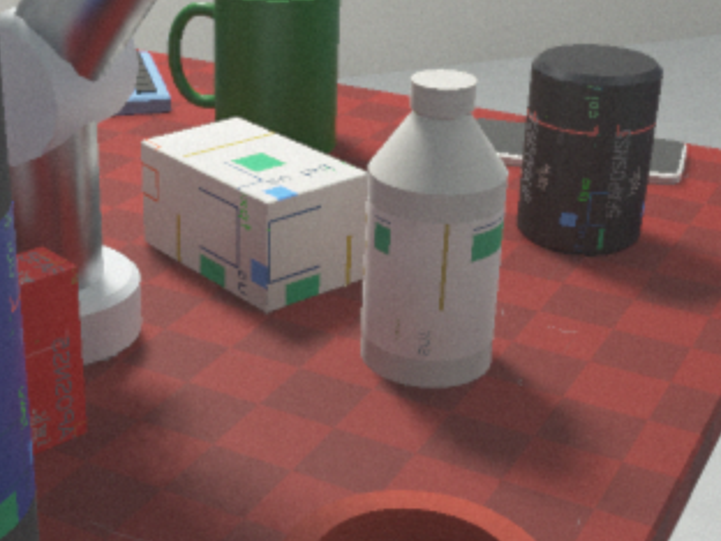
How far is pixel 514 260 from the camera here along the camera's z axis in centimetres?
77.3

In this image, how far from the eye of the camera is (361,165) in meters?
0.91

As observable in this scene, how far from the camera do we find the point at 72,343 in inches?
21.99

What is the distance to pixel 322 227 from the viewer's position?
704 mm

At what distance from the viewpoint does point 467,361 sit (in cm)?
63.5

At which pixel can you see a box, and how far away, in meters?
(255, 211), 0.680 meters

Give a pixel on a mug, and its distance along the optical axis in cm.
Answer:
[271,54], 87.1 cm

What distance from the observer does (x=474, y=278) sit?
0.62m

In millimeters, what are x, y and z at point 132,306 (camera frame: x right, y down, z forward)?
(-115, 18, 648)

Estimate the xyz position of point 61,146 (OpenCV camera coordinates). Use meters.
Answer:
(-0.141, -0.058, 0.601)

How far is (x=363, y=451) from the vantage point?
22.85 inches

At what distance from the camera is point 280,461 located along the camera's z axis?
57.0 centimetres
